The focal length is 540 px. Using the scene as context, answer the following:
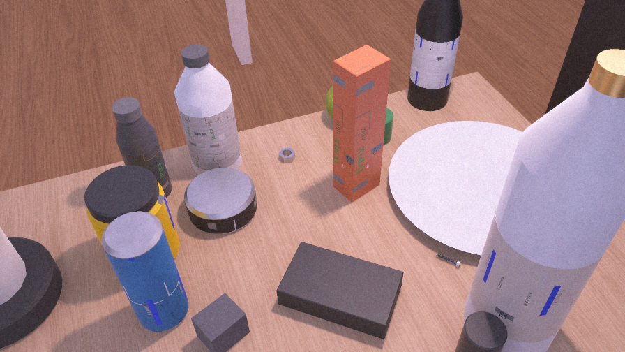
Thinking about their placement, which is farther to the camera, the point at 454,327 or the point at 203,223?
the point at 203,223

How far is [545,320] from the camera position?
46.7cm

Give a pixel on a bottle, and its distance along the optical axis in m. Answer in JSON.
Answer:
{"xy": [207, 112], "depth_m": 0.635}

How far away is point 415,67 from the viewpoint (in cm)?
76.4

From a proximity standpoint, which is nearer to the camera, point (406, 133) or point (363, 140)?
point (363, 140)

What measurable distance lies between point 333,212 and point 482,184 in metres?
0.194

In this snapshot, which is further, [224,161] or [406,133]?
[406,133]

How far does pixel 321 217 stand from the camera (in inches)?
25.96

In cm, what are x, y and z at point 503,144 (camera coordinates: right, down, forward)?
(25.7, -4.3, 72.8)

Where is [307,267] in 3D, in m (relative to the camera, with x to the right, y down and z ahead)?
(-0.006, 0.097, 0.574)

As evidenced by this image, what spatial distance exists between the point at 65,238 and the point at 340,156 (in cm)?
34.3

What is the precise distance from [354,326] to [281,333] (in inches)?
2.95

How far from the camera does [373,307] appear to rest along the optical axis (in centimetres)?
53.9

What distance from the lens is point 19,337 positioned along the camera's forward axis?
0.548 m

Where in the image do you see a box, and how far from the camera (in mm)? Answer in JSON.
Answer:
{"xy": [341, 289], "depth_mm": 554}

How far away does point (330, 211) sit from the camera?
2.183 ft

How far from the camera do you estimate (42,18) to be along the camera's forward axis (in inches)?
95.53

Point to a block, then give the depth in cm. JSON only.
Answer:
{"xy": [220, 324], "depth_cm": 52.1}

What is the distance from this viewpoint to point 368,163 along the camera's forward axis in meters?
0.648

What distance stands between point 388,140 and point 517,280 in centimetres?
33.9
